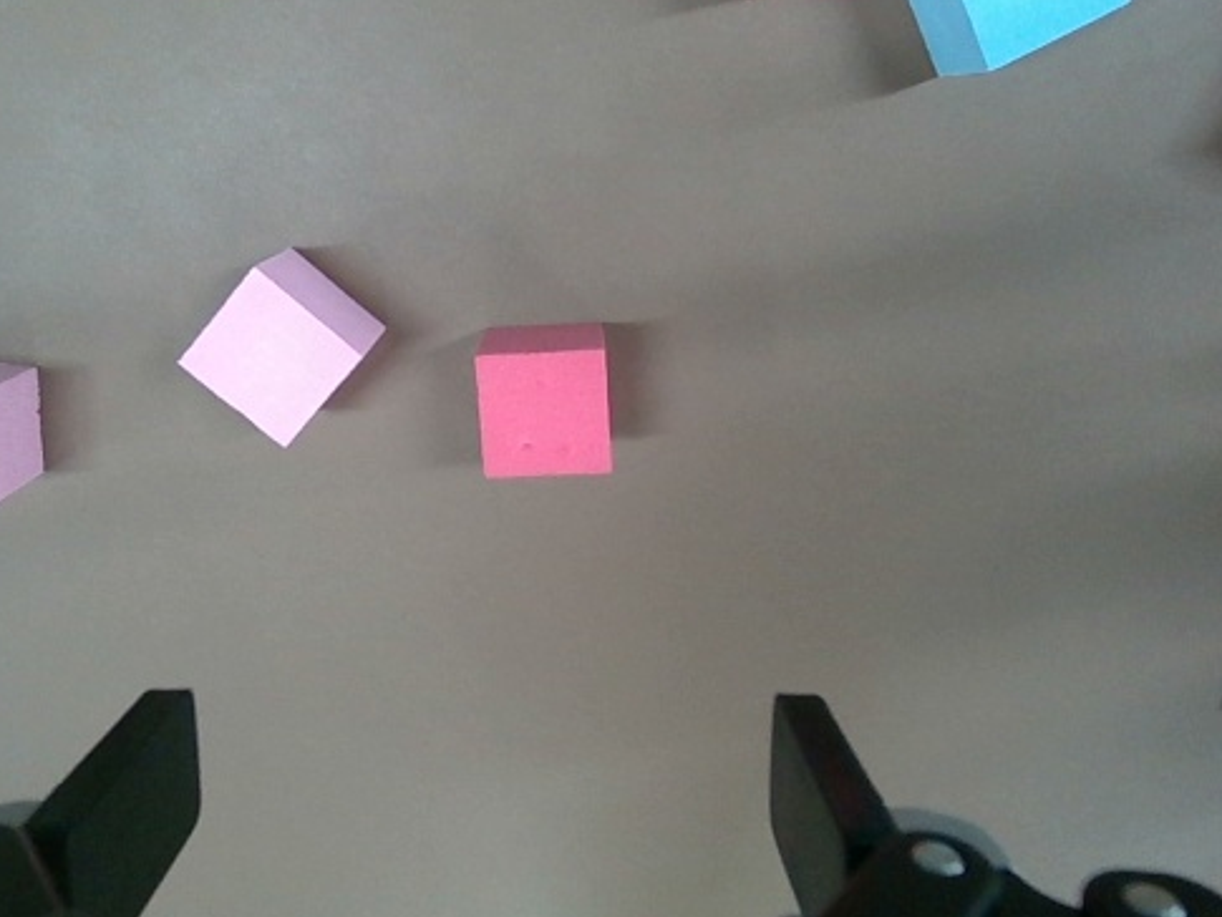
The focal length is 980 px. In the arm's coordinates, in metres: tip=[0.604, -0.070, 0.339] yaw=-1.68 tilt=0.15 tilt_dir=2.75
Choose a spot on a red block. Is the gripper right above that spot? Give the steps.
Red block: pixel (545, 404)
Going straight down, the gripper lands at: (548, 371)
Error right in the picture ≈ -0.001 m
Error up in the picture ≈ -0.015 m
Picture right, in the arm's axes = (cos(yaw), sin(yaw)) = (cos(-1.68), sin(-1.68)) = (-0.109, -0.994)
Picture up, in the arm's axes = (-sin(yaw), cos(yaw)) = (0.994, -0.109)
Move = error right × picture right + error up × picture up = -0.001 × (-0.109, -0.994) + (-0.015) × (0.994, -0.109) = (-0.015, 0.003) m
Target = tip + move = (0.604, -0.070) + (-0.015, 0.003) = (0.589, -0.067) m
Length of the move = √((-0.015)² + 0.003²) = 0.015 m
Lined up (within 0.02 m)? 0.015 < 0.02, so yes
